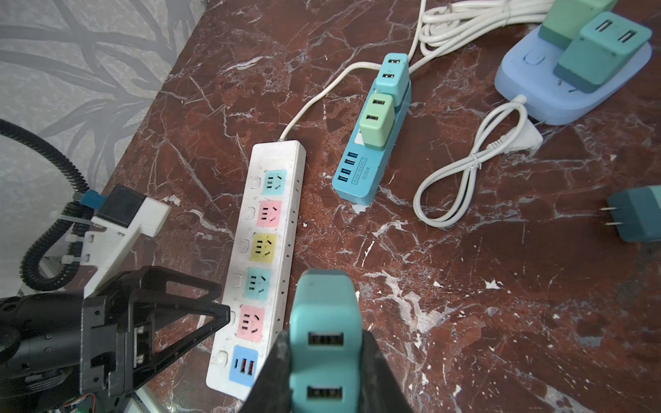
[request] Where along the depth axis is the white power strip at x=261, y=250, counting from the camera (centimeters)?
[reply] It's about 29.9 centimeters away.
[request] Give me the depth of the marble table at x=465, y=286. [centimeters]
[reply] Roughly 24.2 centimeters.
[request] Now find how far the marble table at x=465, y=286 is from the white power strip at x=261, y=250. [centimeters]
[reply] They're about 23.5 centimeters apart.
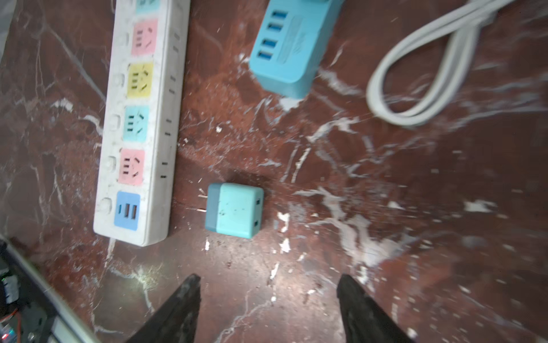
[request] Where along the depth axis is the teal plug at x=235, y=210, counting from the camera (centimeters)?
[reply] It's about 16.6 centimeters away.
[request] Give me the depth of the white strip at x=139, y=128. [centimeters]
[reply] Roughly 19.7 centimeters.
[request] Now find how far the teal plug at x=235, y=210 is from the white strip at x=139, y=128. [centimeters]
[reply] They're about 13.0 centimeters apart.
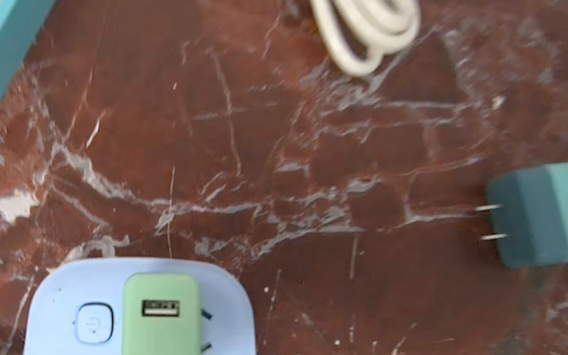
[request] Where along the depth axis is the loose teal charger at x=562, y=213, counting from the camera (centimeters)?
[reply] It's about 24.4 centimeters away.
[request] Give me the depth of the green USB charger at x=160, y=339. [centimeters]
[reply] Roughly 14.7 centimeters.
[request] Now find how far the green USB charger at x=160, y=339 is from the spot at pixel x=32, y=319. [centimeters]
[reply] They're about 7.4 centimeters apart.
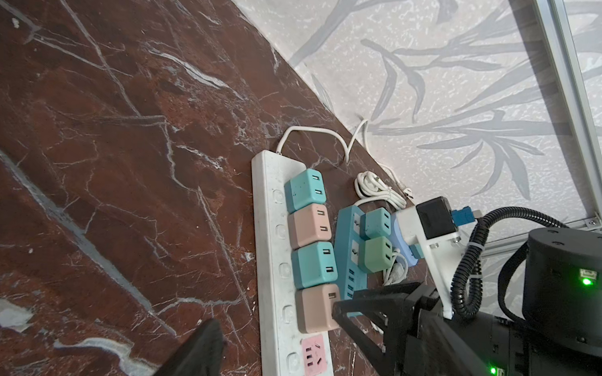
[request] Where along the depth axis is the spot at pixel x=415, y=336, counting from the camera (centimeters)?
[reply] It's about 21.5 centimeters away.
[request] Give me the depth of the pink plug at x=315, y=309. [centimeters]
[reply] Roughly 28.1 centimeters.
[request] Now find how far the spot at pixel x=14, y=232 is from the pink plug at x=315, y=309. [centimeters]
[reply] They're about 24.2 centimeters apart.
